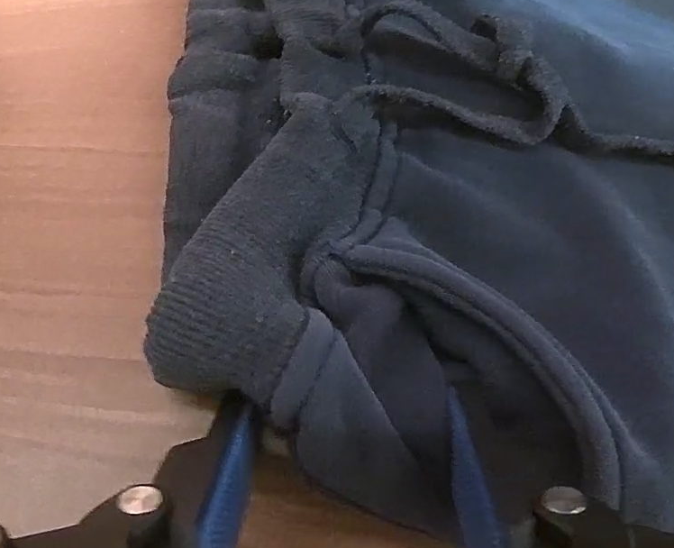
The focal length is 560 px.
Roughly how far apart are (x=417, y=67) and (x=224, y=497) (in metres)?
0.132

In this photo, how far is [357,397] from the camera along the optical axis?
4.29 inches

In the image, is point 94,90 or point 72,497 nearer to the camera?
point 72,497

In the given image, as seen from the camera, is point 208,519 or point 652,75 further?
point 652,75

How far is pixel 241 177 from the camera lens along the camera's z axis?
13.4 cm

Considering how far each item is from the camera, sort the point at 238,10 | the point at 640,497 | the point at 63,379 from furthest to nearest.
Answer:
the point at 238,10 > the point at 63,379 > the point at 640,497

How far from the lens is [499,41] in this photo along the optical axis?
0.161 m

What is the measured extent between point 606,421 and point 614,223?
6.4 centimetres

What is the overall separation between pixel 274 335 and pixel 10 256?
0.089 metres

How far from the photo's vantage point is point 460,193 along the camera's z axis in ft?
0.471

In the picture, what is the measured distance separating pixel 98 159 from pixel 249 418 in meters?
0.100

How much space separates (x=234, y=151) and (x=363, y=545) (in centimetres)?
10.5

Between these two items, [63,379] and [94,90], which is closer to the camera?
[63,379]

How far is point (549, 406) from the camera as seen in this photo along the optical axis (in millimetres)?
109

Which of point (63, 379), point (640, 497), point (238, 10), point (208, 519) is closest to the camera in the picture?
point (208, 519)

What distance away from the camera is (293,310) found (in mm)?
117

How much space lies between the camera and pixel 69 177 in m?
0.155

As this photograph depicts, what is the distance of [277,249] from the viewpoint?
125 mm

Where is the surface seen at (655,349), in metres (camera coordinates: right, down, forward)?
(0.080, 0.020, 0.123)

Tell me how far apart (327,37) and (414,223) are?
65mm

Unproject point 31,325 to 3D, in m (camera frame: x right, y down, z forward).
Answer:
(-0.082, 0.015, 0.133)

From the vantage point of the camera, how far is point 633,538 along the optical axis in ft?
0.232

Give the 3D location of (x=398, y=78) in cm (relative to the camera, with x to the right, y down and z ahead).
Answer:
(1.8, -5.8, 15.6)
